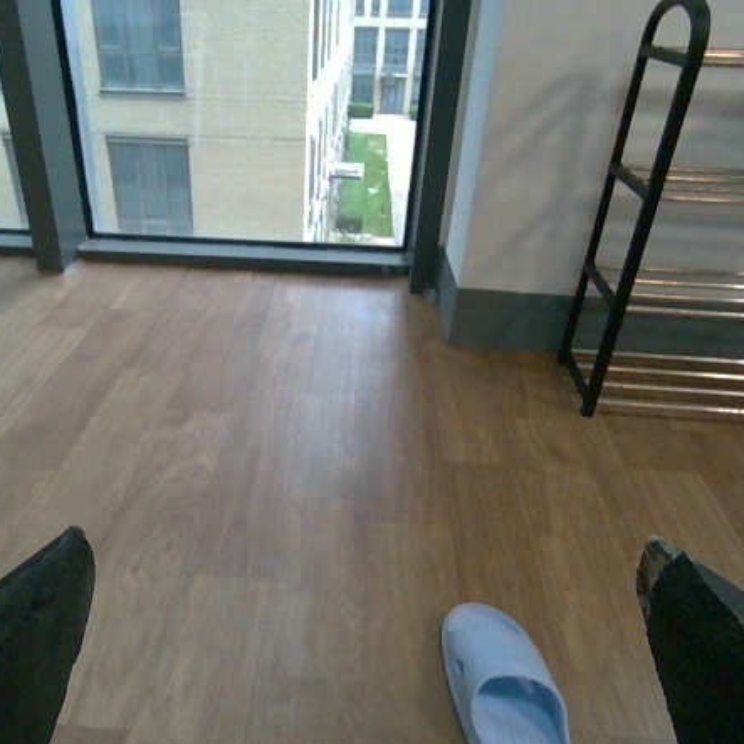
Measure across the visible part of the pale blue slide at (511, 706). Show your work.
Real size ≈ 9.1 cm
Endpoints: (462, 722), (558, 693)
Apparent size = sqrt((558 - 462)^2 + (722 - 693)^2) = 100 px
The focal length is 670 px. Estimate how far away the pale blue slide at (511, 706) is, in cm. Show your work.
Distance from the camera = focal length * real size / apparent size = 670 * 9.1 / 100 = 61.0 cm
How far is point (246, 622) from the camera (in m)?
0.704
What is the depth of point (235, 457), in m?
0.940
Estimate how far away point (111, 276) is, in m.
1.468
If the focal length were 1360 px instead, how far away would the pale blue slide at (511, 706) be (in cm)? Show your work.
Distance from the camera = focal length * real size / apparent size = 1360 * 9.1 / 100 = 123.8 cm
